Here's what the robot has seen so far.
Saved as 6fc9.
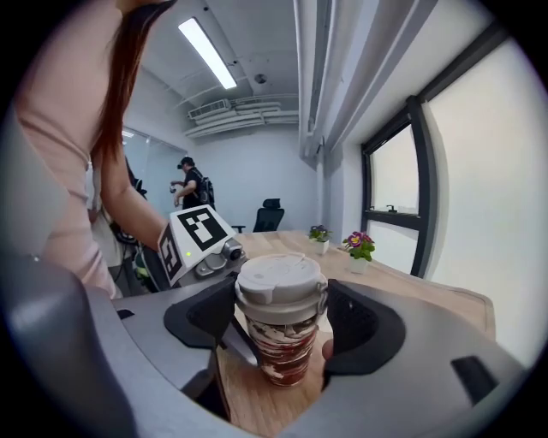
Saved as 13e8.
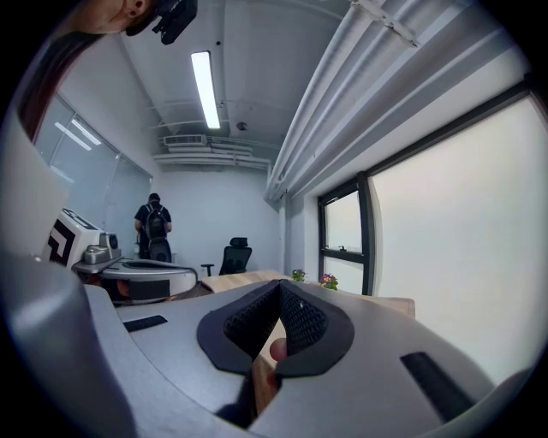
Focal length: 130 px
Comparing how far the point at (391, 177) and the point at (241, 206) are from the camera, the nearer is the point at (391, 177).
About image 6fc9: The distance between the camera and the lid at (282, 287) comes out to 0.08 metres.
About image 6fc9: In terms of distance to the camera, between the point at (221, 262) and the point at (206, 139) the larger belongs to the point at (206, 139).
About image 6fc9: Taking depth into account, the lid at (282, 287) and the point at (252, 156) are 3.04 metres apart.
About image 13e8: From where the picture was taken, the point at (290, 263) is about 2.50 metres away.
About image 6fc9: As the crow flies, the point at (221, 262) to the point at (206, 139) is 3.87 metres.
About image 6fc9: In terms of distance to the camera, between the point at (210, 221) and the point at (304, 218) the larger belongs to the point at (304, 218).
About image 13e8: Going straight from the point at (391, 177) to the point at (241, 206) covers 2.73 metres.
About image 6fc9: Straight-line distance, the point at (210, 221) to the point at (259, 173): 2.75 metres.
